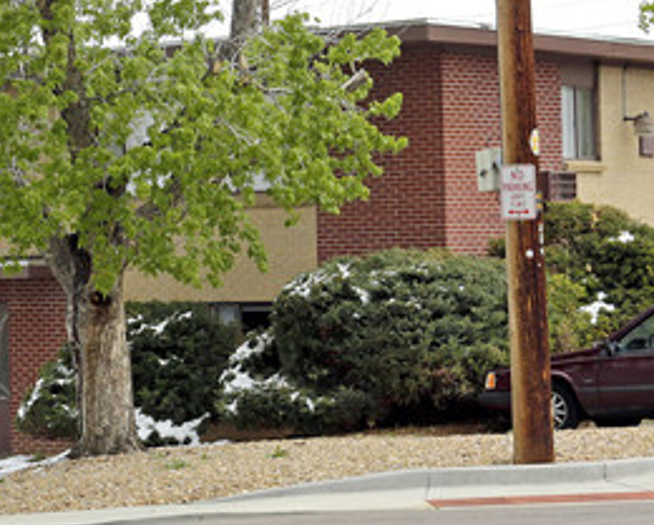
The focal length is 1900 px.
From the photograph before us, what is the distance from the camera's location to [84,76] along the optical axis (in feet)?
64.6

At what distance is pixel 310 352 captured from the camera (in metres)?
23.5

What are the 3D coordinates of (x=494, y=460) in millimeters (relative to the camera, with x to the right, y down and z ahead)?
(1537, 1832, 17849)

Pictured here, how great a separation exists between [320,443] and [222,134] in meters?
3.96

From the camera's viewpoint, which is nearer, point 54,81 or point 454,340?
point 54,81

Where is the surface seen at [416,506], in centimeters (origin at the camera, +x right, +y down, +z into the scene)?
(75, 206, 1632)

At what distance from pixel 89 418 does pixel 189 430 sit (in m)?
3.10

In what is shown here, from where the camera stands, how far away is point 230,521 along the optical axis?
1586 cm

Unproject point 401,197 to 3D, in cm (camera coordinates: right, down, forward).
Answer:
(99, -87, 2550)

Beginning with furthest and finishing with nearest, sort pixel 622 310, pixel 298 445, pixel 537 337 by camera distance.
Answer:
pixel 622 310, pixel 298 445, pixel 537 337

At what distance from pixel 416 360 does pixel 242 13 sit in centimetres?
458

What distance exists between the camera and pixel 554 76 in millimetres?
27285

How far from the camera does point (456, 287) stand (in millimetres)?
23151

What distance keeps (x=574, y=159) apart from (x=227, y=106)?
32.7 feet

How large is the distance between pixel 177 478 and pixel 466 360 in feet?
17.2

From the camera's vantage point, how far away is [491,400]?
2147cm

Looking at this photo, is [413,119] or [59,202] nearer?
[59,202]

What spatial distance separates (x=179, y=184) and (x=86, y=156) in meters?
1.46

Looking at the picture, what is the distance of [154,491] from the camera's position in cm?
1797

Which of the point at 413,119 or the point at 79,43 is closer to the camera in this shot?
the point at 79,43

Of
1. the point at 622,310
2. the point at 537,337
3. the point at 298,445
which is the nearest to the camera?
the point at 537,337

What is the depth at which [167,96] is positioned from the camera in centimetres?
1933

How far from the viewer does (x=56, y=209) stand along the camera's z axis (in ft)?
61.2
